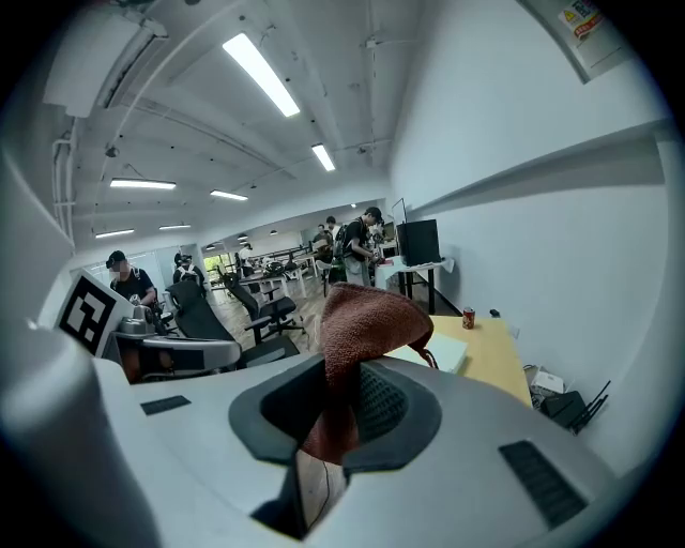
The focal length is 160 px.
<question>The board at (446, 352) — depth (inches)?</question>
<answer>17.6 inches</answer>
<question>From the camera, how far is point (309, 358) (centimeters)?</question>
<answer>9.2 centimeters</answer>
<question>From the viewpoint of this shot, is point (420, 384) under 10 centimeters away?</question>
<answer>yes</answer>
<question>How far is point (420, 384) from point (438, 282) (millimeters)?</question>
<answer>2825 millimeters</answer>
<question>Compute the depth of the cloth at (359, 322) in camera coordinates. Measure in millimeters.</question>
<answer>98 millimeters</answer>
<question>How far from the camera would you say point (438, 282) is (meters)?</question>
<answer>2.408 meters</answer>
